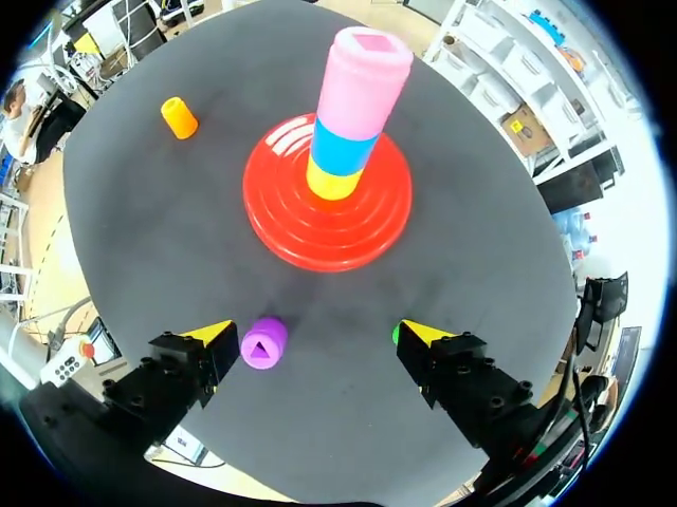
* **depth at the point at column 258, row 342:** 15.6 cm
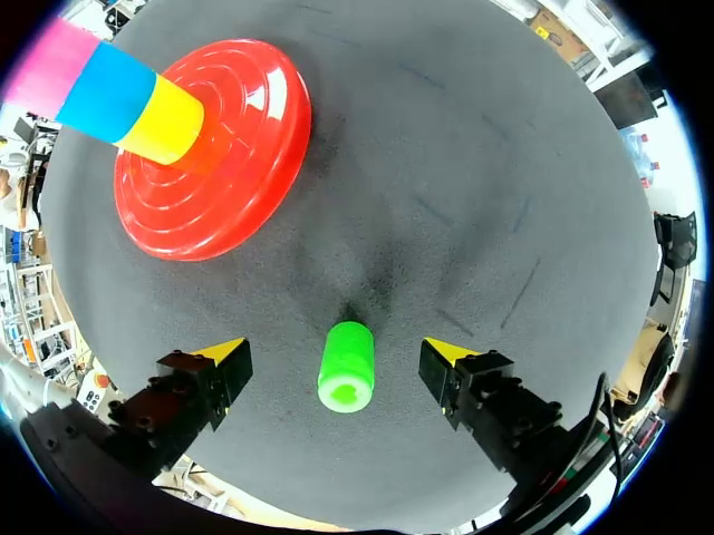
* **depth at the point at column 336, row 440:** 14.8 cm
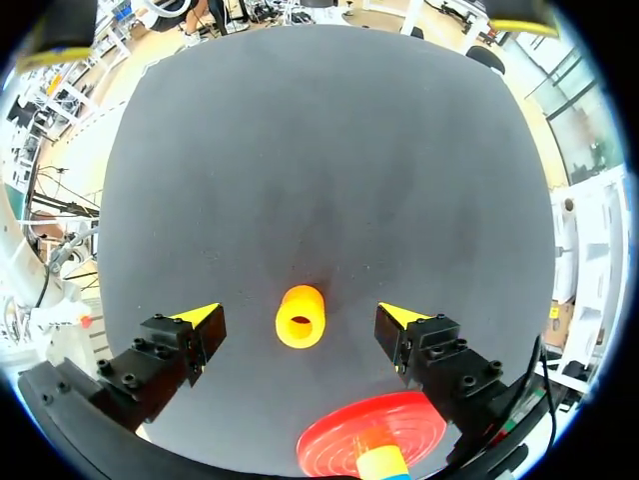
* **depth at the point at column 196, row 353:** 6.8 cm
